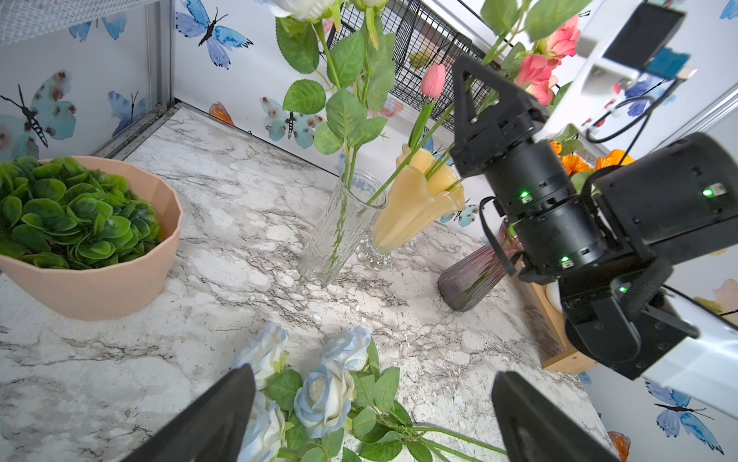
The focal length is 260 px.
Would a small leftward shift of the gripper, as seen by the wrist camera, take it away from or toward the broad green leaf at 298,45? toward
To slip past the tan pot at 108,292 without contact, should the gripper travel along the left or right part of the frame? right
